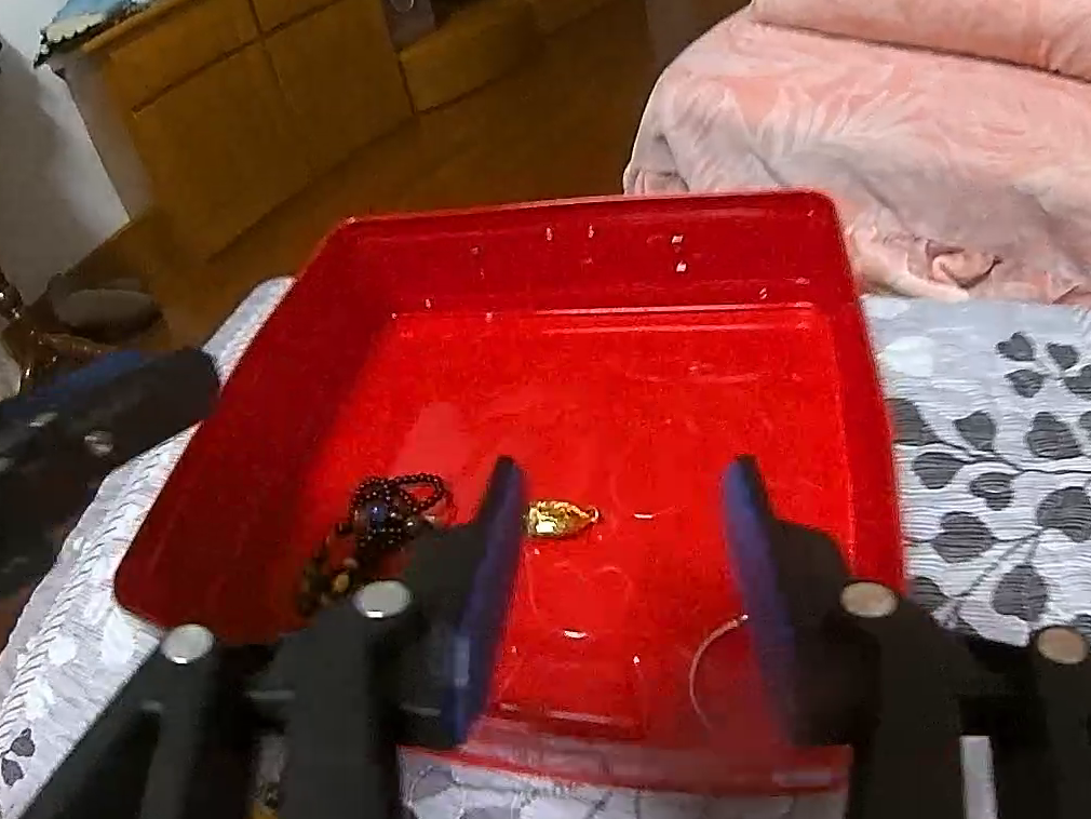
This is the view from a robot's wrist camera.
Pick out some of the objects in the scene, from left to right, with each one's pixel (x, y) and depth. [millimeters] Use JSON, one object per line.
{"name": "wooden cabinet", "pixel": [219, 149], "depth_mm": 1297}
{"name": "gold pendant", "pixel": [544, 519], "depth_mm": 244}
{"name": "red plastic tray", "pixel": [623, 352], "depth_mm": 317}

